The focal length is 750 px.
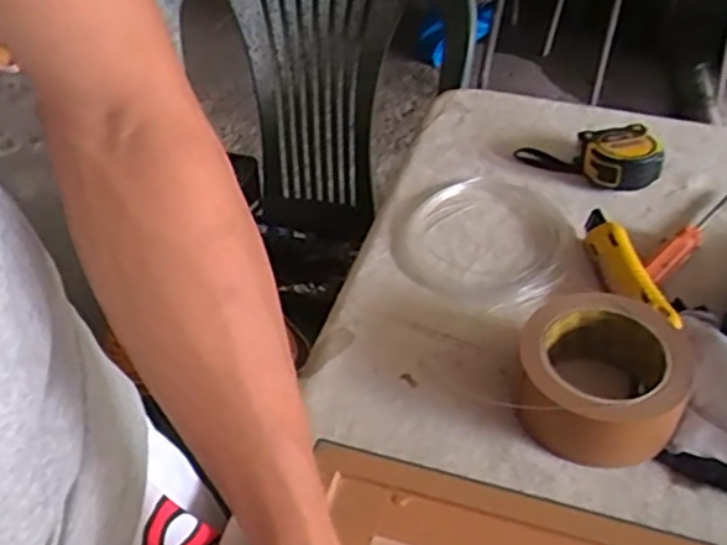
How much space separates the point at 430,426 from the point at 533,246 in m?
0.21

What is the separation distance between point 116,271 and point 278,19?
87.8 centimetres

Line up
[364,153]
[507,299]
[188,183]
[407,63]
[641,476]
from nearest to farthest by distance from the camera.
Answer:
[188,183] → [641,476] → [507,299] → [364,153] → [407,63]

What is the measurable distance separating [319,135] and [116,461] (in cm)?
87.2

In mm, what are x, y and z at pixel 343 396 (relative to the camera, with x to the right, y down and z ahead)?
(-14, 86, 521)

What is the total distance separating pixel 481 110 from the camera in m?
0.82

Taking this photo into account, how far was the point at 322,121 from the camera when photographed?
46.59 inches

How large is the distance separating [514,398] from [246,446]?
0.710 feet

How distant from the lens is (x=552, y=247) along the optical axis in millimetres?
632

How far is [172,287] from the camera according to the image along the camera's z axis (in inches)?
12.06

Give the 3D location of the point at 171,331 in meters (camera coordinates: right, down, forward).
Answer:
(-0.079, 0.024, 0.309)

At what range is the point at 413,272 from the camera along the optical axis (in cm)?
61.8

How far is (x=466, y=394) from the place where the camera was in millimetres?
512

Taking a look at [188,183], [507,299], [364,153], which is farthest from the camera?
[364,153]

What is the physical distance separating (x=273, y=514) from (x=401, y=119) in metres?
2.14

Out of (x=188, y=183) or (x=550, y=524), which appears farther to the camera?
(x=550, y=524)

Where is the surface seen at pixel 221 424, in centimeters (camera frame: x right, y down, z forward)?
(-5.8, 6.2, 30.8)

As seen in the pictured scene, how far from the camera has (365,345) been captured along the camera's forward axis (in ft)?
1.83

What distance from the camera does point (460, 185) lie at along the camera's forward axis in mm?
695

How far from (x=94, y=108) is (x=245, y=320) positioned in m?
0.10

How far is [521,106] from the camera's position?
31.77 inches

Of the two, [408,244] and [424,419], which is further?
[408,244]

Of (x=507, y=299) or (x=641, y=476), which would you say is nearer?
(x=641, y=476)
